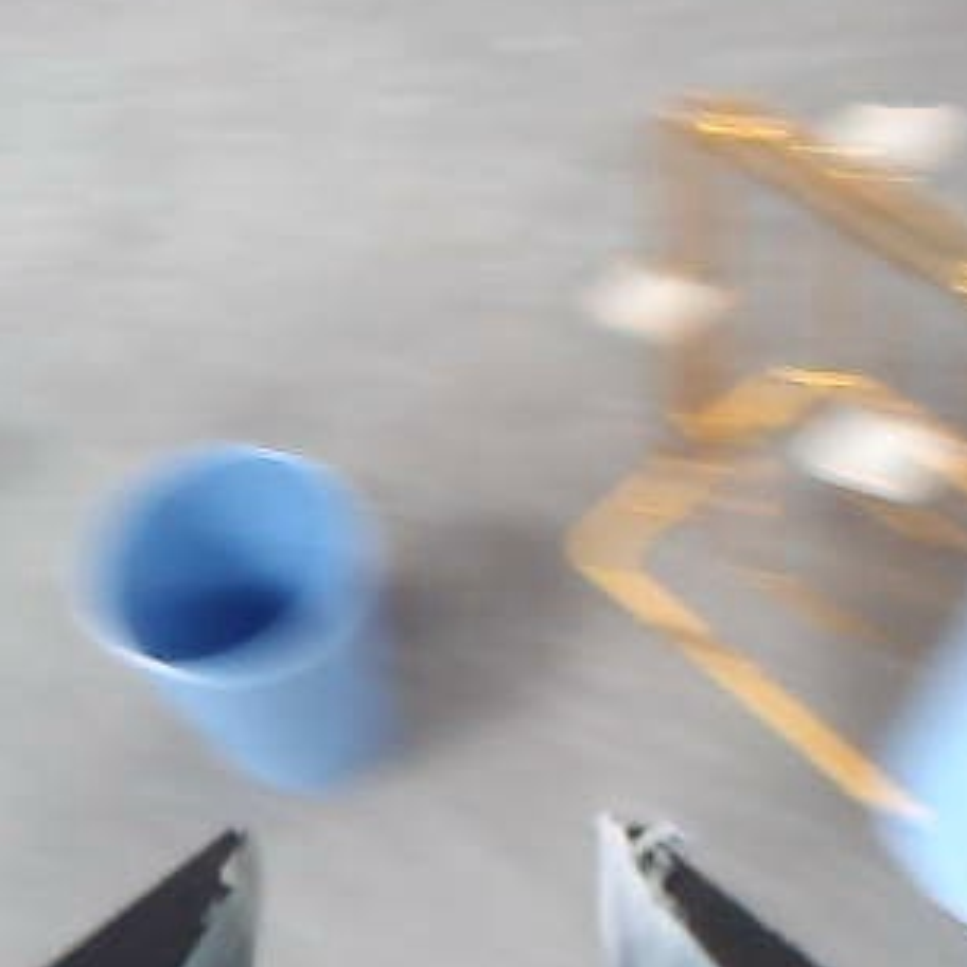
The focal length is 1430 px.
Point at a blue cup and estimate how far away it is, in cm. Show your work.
Location: (227, 577)
Opposite edges: (143, 481), (392, 731)
Apparent span = sqrt((392 - 143)^2 + (731 - 481)^2) = 353 px
Physical span: about 12.3 cm
Depth = focal length * physical span / apparent span = 1430 * 12.3 / 353 = 49.8 cm
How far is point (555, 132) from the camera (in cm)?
66.7
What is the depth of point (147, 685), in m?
0.530
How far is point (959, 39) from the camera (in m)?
0.666
